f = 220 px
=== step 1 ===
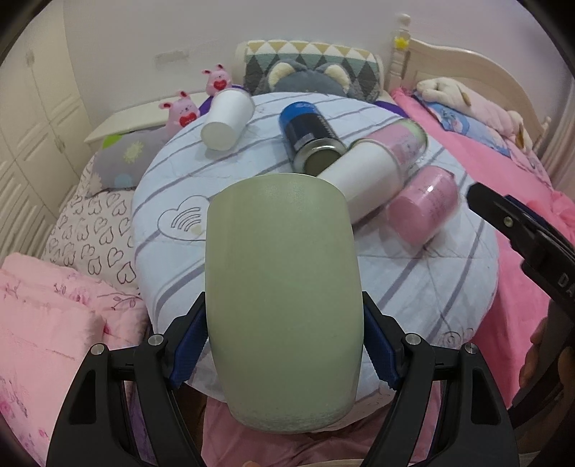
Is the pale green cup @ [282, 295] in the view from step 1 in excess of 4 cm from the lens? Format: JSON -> {"estimate": true}
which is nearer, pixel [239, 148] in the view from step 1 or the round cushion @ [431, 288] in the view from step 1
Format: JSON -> {"estimate": "round cushion @ [431, 288] in the view from step 1"}
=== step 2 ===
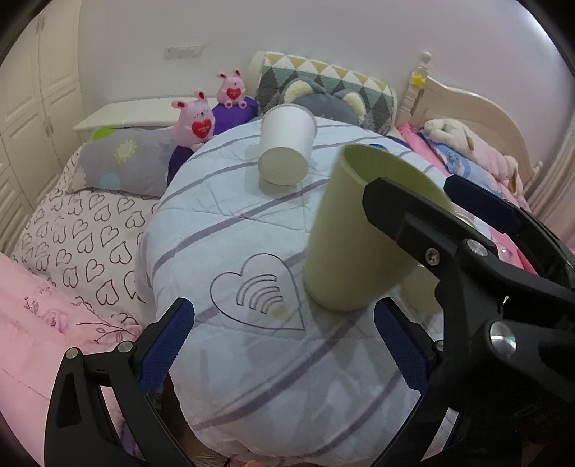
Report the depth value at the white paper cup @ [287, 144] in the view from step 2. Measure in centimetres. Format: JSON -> {"estimate_cm": 20.7}
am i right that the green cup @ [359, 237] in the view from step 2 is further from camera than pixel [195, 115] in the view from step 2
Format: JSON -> {"estimate": false}
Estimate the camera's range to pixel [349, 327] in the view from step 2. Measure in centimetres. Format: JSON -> {"estimate_cm": 15.3}
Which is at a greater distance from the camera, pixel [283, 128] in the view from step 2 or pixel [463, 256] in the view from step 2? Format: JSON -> {"estimate": "pixel [283, 128] in the view from step 2"}
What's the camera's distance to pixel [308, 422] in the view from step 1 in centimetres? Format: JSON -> {"estimate_cm": 6.3}
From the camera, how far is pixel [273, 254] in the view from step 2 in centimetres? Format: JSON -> {"estimate_cm": 18.2}
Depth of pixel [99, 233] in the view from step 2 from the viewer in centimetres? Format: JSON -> {"estimate_cm": 60.7}
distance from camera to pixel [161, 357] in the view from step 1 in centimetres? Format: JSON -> {"estimate_cm": 6.3}
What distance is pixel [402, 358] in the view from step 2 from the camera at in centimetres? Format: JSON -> {"estimate_cm": 7.2}
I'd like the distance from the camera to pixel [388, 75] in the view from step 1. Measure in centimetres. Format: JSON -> {"estimate_cm": 91.5}
